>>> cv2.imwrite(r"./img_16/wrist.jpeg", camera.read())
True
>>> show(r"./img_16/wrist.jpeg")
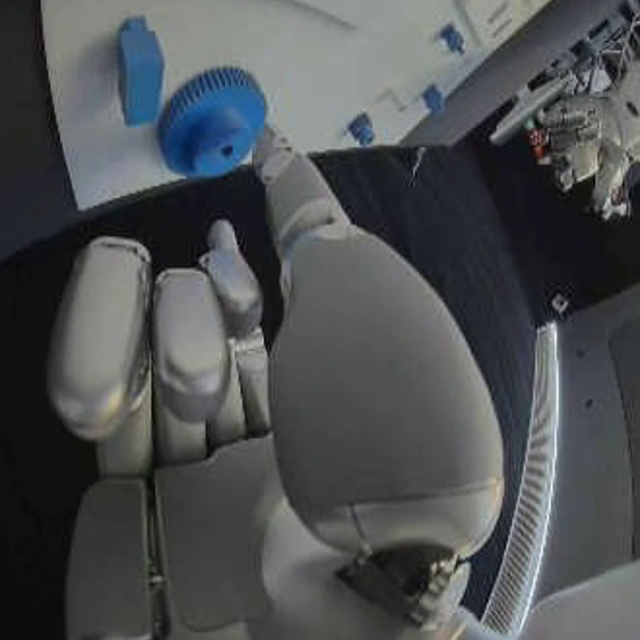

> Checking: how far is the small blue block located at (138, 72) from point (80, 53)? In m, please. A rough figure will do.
0.03 meters
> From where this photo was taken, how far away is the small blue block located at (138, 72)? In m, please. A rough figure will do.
0.05 meters
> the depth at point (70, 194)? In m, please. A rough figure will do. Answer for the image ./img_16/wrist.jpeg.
0.09 meters
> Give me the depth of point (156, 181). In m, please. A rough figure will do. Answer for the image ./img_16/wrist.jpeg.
0.13 meters
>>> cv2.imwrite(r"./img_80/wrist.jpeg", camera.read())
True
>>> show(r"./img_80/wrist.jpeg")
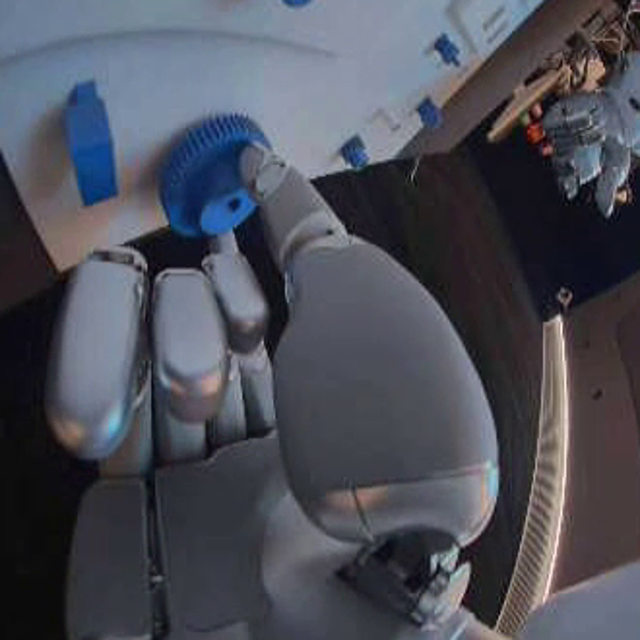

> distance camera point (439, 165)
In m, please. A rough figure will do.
1.42 meters
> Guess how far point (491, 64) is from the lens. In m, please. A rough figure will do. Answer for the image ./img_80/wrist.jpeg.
0.23 meters
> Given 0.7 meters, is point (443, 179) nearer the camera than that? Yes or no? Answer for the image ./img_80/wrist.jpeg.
no
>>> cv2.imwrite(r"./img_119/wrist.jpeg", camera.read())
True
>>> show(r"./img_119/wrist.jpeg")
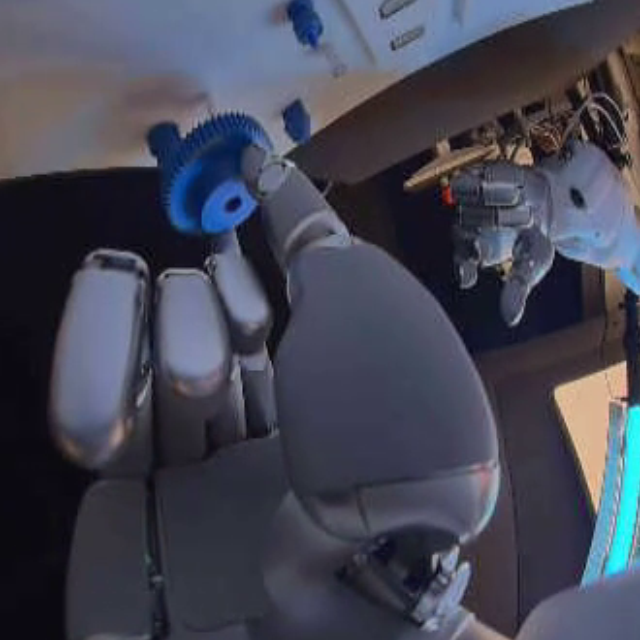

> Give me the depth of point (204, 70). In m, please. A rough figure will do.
0.10 meters
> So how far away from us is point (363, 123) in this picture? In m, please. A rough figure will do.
0.27 meters
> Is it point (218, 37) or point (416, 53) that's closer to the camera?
point (218, 37)
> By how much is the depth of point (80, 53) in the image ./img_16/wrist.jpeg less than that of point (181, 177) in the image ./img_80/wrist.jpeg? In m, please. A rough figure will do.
0.06 meters
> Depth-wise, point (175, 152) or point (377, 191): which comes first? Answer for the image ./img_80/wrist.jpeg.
point (175, 152)
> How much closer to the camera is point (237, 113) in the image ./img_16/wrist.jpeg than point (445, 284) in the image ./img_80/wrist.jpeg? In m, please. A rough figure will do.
0.90 meters
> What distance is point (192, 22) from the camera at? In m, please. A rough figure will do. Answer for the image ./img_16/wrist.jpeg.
0.06 meters
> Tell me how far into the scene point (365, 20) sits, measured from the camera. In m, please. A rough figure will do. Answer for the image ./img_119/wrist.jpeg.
0.10 meters
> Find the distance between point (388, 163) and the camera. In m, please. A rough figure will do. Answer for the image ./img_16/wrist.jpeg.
0.99 meters
